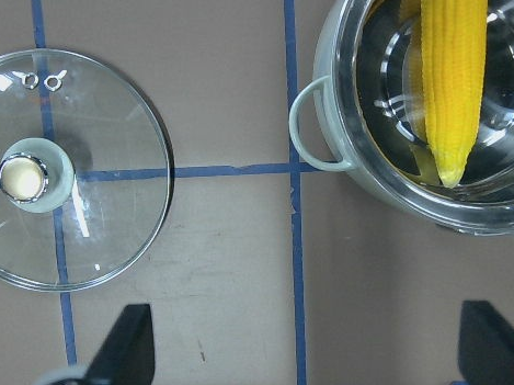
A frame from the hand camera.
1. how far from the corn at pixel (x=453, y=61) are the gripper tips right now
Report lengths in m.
About 0.309 meters.
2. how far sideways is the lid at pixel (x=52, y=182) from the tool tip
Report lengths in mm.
210 millimeters left.
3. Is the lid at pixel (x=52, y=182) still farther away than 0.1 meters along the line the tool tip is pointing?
Yes.
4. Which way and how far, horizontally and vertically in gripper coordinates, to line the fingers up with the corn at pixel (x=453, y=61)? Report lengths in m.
0.127 meters right / 0.087 meters up.
